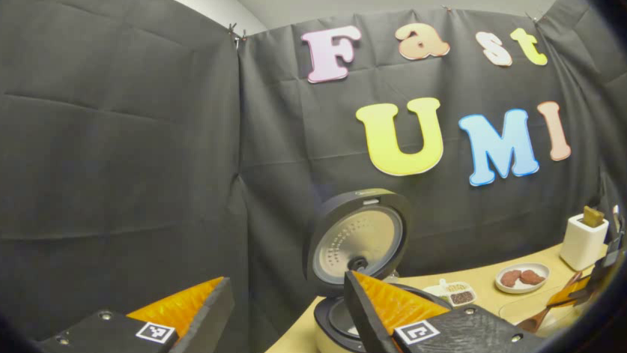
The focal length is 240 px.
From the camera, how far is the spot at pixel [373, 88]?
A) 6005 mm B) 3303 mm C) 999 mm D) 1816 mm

C) 999 mm

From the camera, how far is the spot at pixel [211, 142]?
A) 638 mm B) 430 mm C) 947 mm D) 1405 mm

C) 947 mm

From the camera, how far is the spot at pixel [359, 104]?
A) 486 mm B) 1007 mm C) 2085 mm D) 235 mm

B) 1007 mm

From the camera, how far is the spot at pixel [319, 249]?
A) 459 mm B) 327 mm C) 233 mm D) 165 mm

A) 459 mm

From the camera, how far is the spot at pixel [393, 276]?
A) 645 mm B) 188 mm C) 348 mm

A) 645 mm

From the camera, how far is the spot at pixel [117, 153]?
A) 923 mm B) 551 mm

B) 551 mm

